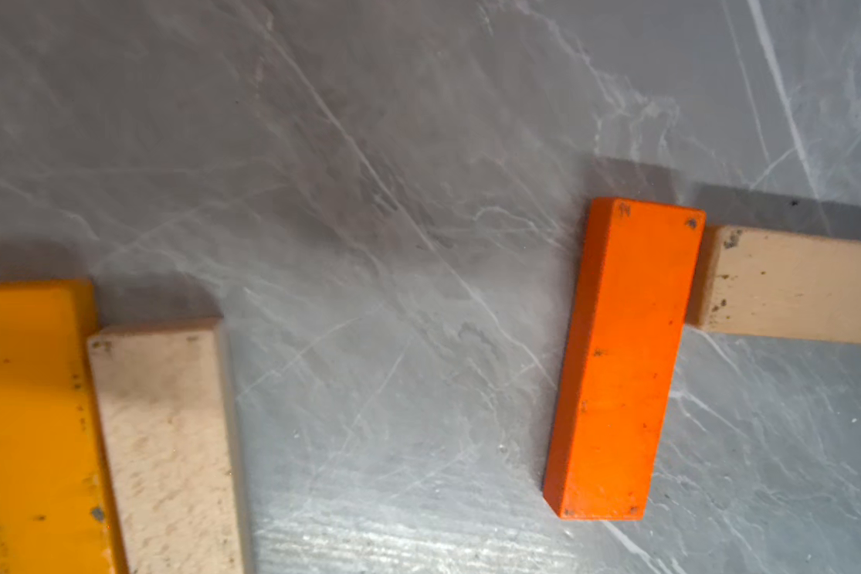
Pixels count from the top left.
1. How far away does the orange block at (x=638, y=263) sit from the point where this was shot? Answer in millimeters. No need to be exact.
145mm
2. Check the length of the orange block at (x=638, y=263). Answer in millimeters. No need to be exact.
89mm
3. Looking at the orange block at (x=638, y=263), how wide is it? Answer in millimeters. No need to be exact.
32mm
